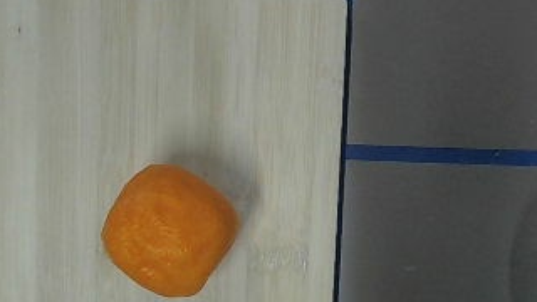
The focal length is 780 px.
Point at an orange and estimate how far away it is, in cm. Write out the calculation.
Location: (172, 227)
Endpoints: (133, 280), (202, 181)
Span in pixels = √((202 − 133)² + (280 − 181)²) = 121 px
Actual span ≈ 6.8 cm
Depth = focal length × actual span ÷ span in pixels = 780 × 6.8 ÷ 121 = 43.8 cm
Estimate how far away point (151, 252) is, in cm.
42.8
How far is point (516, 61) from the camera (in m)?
0.48
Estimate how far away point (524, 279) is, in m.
0.50
